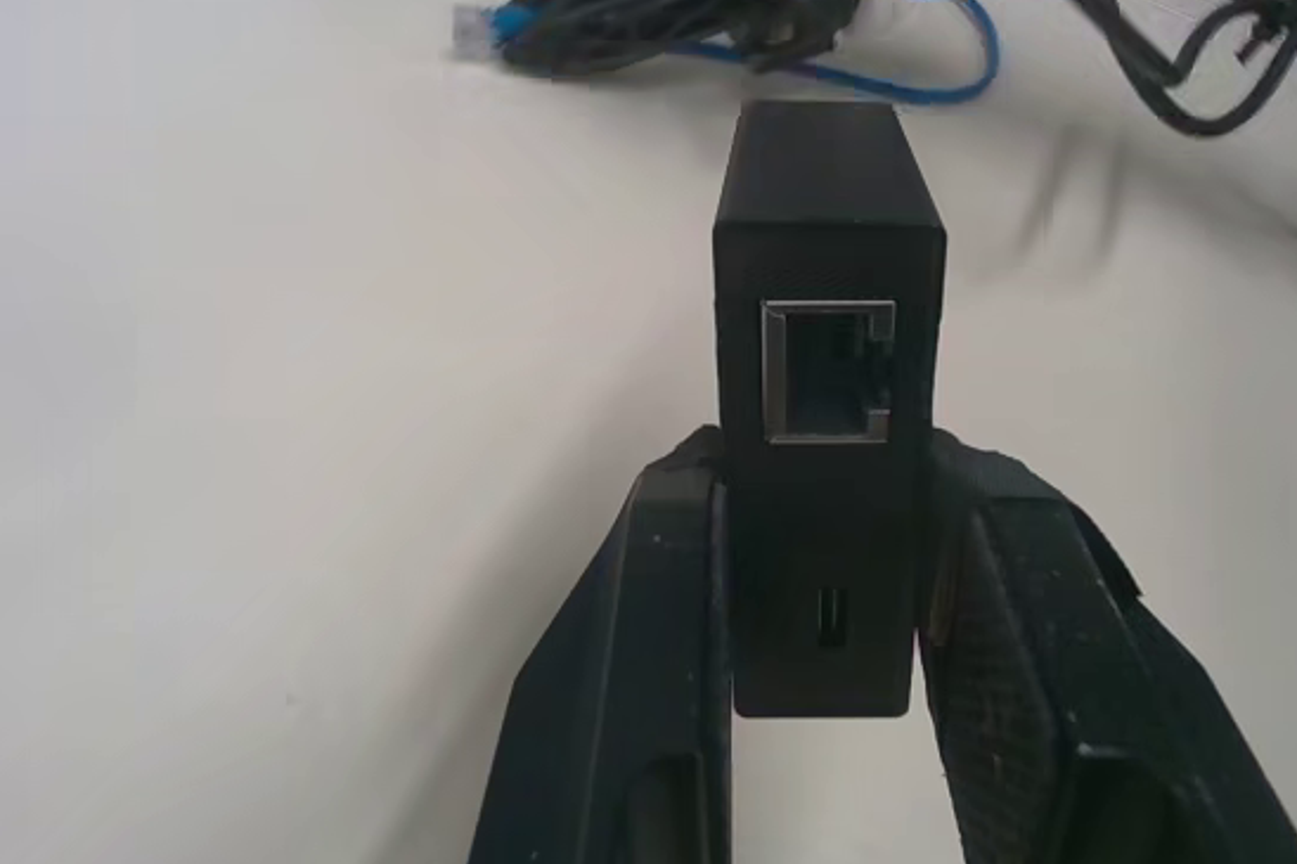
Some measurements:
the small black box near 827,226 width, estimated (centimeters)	1.9
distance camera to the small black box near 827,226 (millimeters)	80
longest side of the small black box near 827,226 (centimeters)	6.9
